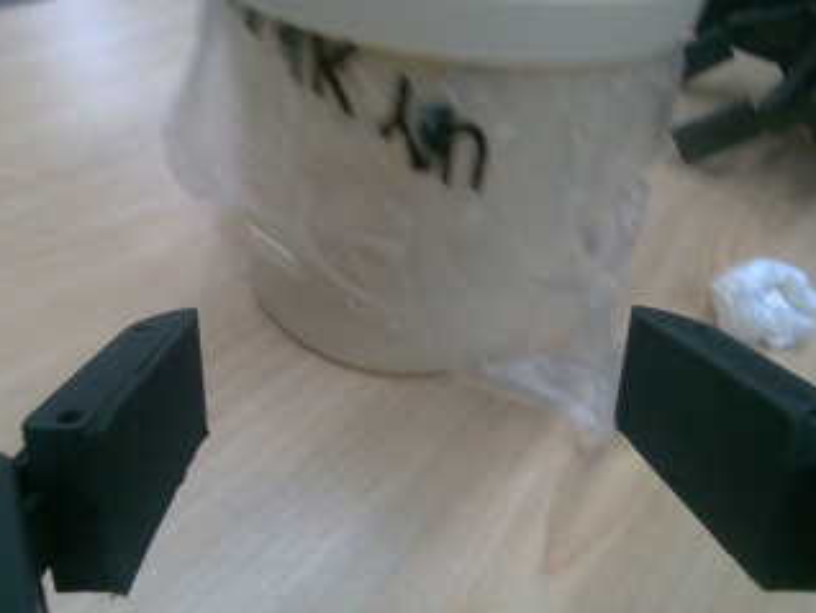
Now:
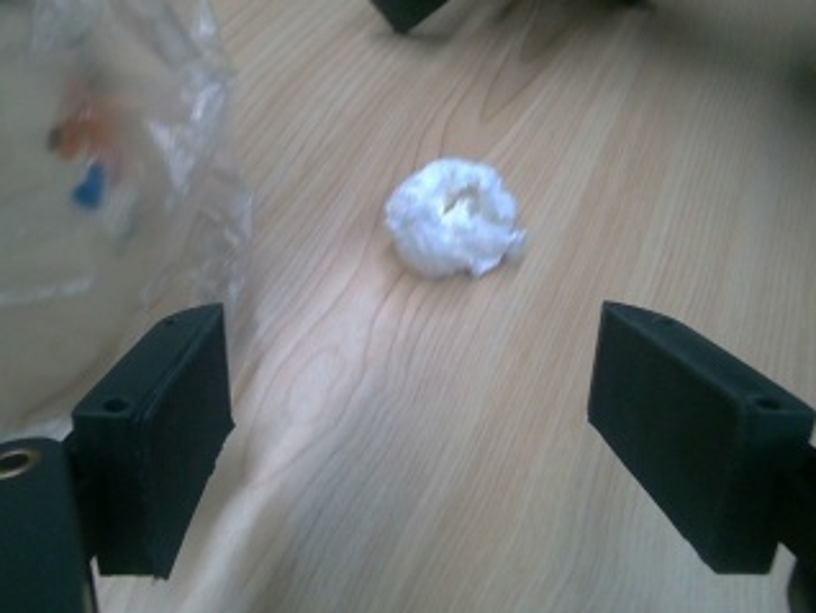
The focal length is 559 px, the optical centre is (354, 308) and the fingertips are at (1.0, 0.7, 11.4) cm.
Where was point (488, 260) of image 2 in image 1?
[784, 337]
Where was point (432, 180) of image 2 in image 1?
[757, 271]
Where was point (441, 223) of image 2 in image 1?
[765, 302]
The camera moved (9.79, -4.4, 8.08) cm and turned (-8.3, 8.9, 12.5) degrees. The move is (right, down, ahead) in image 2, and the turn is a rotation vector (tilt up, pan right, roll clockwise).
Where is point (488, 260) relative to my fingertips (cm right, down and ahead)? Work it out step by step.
In image 1: (784, 337)
Lens distortion: small
Corrected for the turn = (784, 337) rotated by (8.3, -8.9, -12.5) degrees = (653, 180)
Disparity in x = 653 - 488 = 165 px
Pixels from centre = 653 - 354 = 299 px
Depth = (focal length * move right - pixels from centre * move ahead) / disparity = (559 * 9.79 - 299 * 8.08) / 165 = (5472.61 - 2415.92) / 165 = 3056.69 / 165 = 18.5 cm
Right of the camera = (x - centre x) * depth / focal length = (488 - 354) * 18.5 / 559 = 4.4 cm
Down from the camera = (y - centre y) * depth / focal length = (260 - 308) * 18.5 / 559 = -1.6 cm
From the fingertips = (right, down, depth) - fingertips = (4.4, -1.6, 18.5) - (1.0, 0.7, 11.4) = (3.4, -2.3, 7.1) cm
Between the fingers? no
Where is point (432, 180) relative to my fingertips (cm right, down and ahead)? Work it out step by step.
In image 1: (757, 271)
Lens distortion: small
Corrected for the turn = (757, 271) rotated by (8.3, -8.9, -12.5) degrees = (623, 123)
Disparity in x = 623 - 432 = 191 px
Pixels from centre = 623 - 354 = 269 px
Depth = (focal length * move right - pixels from centre * move ahead) / disparity = (559 * 9.79 - 269 * 8.08) / 191 = (5472.61 - 2173.52) / 191 = 3299.09 / 191 = 17.3 cm
Right of the camera = (x - centre x) * depth / focal length = (432 - 354) * 17.3 / 559 = 2.4 cm
Down from the camera = (y - centre y) * depth / focal length = (180 - 308) * 17.3 / 559 = -4.0 cm
From the fingertips = (right, down, depth) - fingertips = (2.4, -4.0, 17.3) - (1.0, 0.7, 11.4) = (1.4, -4.7, 5.9) cm
Between the fingers? no
